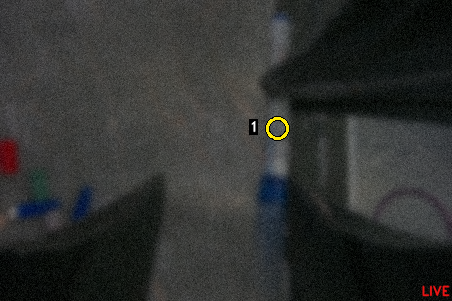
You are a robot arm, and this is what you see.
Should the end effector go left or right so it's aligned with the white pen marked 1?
right

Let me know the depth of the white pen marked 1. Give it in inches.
4.9

